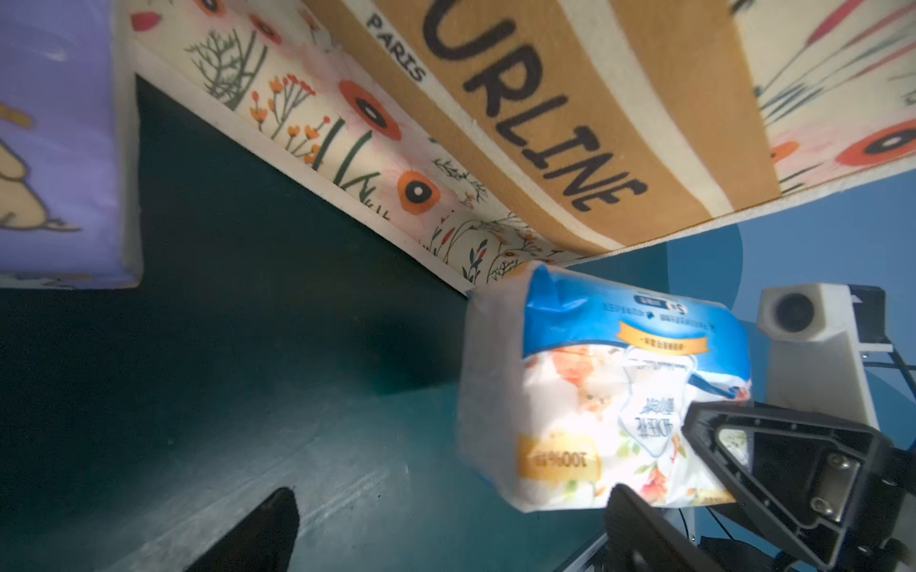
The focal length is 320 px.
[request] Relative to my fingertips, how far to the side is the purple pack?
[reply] 9.1 centimeters left.
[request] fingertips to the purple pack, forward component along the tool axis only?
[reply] Around 2.6 centimeters.
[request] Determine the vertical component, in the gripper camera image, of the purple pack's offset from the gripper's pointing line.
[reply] 8.8 centimeters up.
